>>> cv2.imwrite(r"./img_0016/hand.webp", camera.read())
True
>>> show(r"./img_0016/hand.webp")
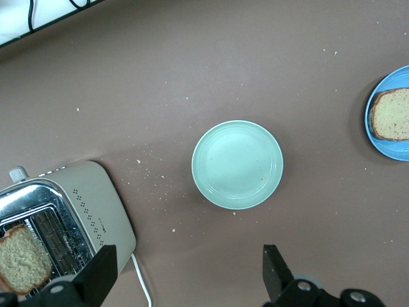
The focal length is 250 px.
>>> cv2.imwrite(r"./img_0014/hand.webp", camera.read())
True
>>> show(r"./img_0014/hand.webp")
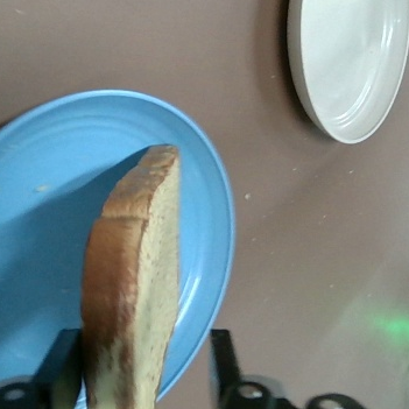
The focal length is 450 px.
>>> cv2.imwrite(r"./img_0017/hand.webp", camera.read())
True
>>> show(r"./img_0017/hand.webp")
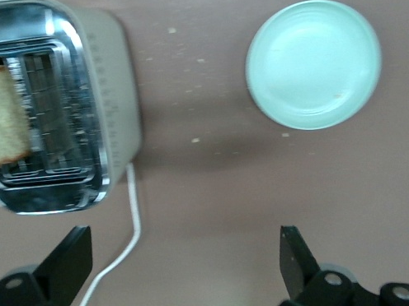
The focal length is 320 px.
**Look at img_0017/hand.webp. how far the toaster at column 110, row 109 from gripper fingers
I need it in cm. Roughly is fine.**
25

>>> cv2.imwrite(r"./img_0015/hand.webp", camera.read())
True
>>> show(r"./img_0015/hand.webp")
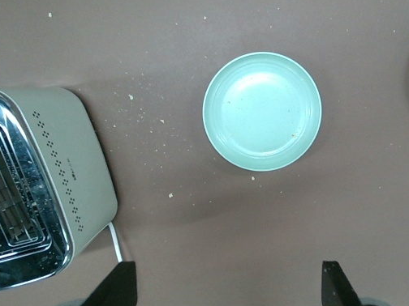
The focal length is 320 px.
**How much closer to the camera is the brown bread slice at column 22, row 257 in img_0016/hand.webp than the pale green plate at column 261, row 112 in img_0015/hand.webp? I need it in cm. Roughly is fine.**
13

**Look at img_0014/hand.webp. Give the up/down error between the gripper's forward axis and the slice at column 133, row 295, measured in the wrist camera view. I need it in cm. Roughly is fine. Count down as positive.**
-3

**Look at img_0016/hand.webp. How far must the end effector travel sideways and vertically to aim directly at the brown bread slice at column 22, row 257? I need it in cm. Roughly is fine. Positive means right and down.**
-29, 13

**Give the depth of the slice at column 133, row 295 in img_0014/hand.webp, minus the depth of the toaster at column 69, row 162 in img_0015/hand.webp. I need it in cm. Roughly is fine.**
-28

